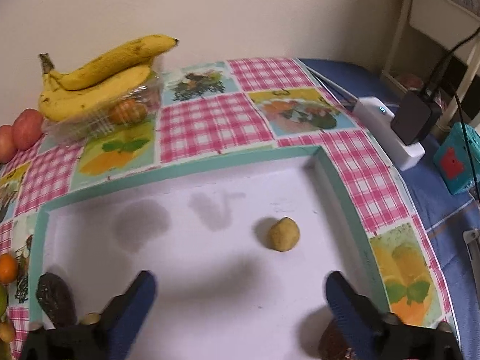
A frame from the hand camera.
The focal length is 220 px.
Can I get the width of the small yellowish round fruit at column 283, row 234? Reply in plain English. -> Somewhere near 0.027 metres.
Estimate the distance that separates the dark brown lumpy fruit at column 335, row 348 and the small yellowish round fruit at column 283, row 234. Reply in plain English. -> Looks like 0.090 metres.
